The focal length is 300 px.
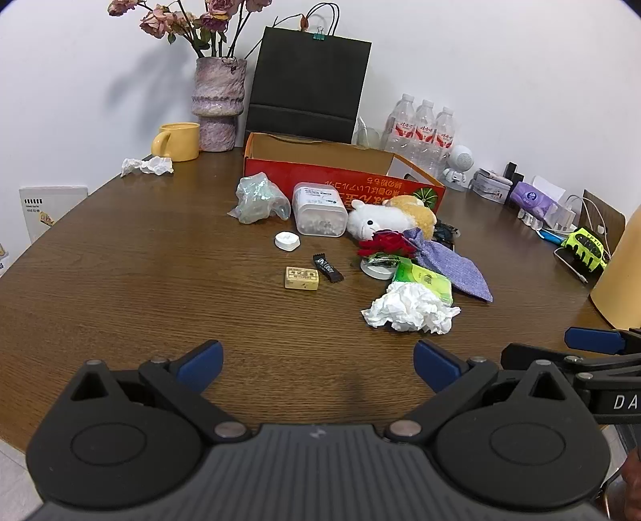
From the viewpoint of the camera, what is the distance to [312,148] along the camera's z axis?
605 millimetres

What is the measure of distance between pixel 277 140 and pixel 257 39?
331mm

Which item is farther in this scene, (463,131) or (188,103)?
(463,131)

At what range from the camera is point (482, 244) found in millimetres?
476

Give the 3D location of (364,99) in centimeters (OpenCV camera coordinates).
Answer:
(12.3, -45.6, 71.4)

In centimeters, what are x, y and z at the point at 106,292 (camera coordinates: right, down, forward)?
(-20.0, 2.3, 23.1)

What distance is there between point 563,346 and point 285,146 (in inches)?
23.94

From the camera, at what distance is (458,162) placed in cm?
75.4

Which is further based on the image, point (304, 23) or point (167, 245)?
point (304, 23)

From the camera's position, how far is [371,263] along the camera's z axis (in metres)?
0.329

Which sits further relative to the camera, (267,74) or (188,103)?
(188,103)

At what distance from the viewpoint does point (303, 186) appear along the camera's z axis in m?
0.404

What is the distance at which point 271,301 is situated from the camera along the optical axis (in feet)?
0.876

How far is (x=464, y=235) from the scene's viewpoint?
49.0 cm

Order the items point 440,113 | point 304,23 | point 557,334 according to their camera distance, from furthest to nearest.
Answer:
point 440,113 > point 304,23 > point 557,334

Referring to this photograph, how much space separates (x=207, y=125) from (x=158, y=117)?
22.1 centimetres

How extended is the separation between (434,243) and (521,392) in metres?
0.306

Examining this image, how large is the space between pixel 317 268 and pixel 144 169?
416 mm

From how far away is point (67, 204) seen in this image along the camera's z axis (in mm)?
776

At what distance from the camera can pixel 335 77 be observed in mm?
584

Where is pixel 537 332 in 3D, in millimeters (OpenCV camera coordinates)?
(270, 79, 293)

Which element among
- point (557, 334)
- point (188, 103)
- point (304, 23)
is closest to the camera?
point (557, 334)

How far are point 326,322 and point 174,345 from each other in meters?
0.129
